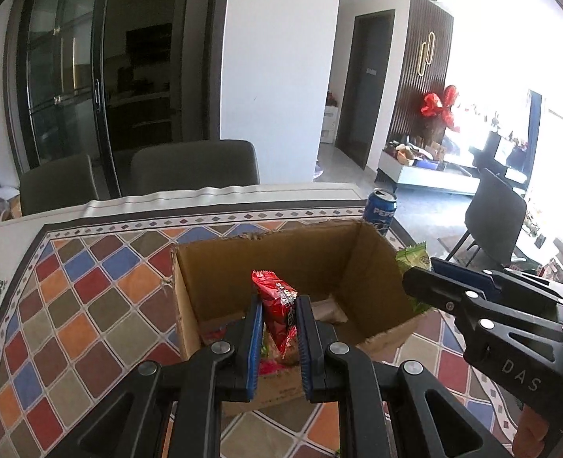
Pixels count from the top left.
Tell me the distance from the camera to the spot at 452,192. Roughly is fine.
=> It's 2.5 metres away.
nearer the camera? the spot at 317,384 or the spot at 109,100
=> That's the spot at 317,384.
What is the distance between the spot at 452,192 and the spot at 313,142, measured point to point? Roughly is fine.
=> 2.2 metres or so.
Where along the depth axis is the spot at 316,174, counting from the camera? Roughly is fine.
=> 1.9 metres.
